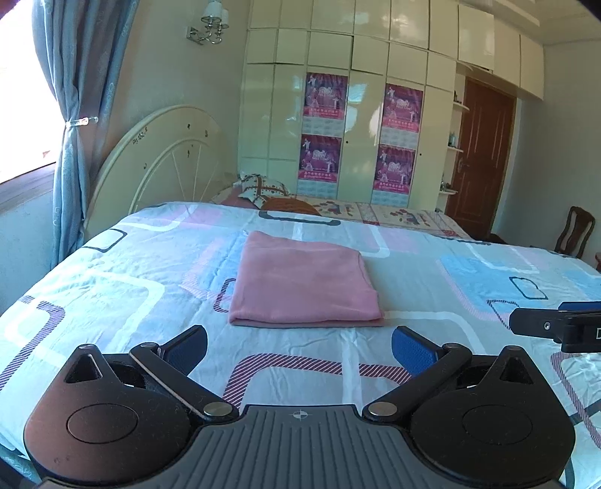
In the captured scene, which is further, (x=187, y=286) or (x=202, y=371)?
(x=187, y=286)

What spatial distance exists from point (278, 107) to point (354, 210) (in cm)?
128.0

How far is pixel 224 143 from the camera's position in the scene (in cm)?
207.1

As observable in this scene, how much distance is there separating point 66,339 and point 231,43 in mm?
2422

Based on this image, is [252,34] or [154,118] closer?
[154,118]

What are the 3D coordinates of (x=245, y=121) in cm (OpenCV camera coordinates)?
(-54.8, -135.1, 246.0)

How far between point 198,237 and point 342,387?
506mm

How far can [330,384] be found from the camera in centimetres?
33.7

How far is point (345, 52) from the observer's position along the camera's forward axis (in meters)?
2.093

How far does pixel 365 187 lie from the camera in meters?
2.720

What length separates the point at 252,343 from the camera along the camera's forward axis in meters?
0.387

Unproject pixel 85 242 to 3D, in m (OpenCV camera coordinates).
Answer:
(-0.732, -0.064, 0.741)

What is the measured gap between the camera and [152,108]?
42.24 inches

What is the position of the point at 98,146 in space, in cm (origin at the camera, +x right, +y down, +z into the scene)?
(-70.9, -39.8, 72.7)

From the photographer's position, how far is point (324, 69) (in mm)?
2189

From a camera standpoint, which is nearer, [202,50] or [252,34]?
[202,50]

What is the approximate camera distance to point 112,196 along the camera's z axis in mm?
861

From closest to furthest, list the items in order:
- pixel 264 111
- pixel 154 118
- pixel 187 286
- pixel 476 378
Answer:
1. pixel 476 378
2. pixel 187 286
3. pixel 154 118
4. pixel 264 111

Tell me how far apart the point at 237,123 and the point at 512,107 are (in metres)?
3.453

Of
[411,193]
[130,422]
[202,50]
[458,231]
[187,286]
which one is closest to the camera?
[130,422]

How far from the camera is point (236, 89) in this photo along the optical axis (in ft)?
7.150

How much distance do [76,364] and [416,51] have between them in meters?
3.088

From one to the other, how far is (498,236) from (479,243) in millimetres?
3226
